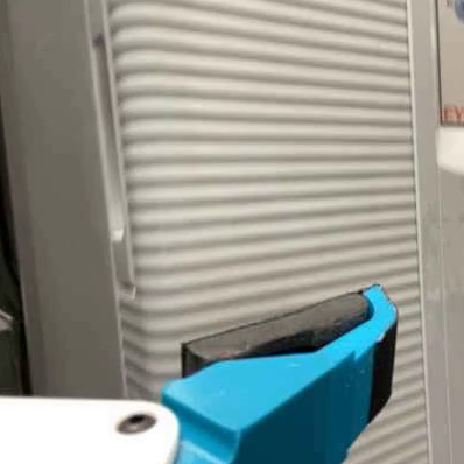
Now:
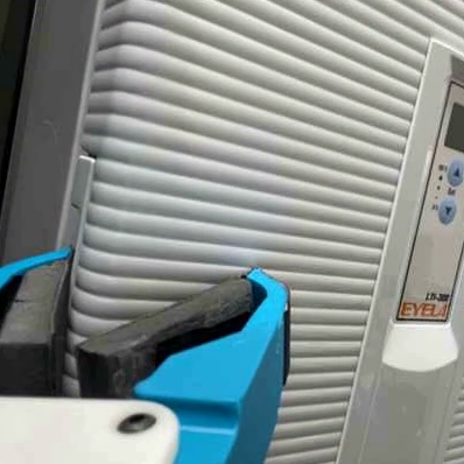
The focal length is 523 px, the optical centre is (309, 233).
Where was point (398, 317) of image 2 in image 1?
[441, 122]
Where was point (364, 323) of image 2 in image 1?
[411, 125]
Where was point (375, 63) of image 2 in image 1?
out of view
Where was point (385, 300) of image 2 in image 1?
[425, 100]
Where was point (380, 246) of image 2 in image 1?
[406, 45]
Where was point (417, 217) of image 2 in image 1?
[435, 18]
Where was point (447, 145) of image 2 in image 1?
out of view
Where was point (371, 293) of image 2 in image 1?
[410, 94]
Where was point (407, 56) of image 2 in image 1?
out of view
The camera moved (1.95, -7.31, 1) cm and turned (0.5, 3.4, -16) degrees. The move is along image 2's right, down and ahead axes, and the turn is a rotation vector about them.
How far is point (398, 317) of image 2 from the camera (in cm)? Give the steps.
In image 1: (441, 122)
Lens distortion: small
Without the rotation = (441, 122) rotated by (-0.5, -3.4, 16) degrees = (433, 164)
Shift in y = 164 - 317 = -153 px
Pixels from centre = 164 - 233 = -69 px
Depth = (focal length × move down - pixels from centre × move ahead) / shift = (523 × (-7.31) - (-69) × 1) / (-153) = (-3823.13 - (-69)) / (-153) = -3754.13 / (-153) = 24.5 cm
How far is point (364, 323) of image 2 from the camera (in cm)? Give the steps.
In image 1: (411, 125)
Lens distortion: small
Without the rotation = (411, 125) rotated by (-0.5, -3.4, 16) degrees = (404, 158)
Shift in y = 158 - 323 = -165 px
Pixels from centre = 158 - 233 = -75 px
Depth = (focal length × move down - pixels from centre × move ahead) / shift = (523 × (-7.31) - (-75) × 1) / (-165) = (-3823.13 - (-75)) / (-165) = -3748.13 / (-165) = 22.7 cm
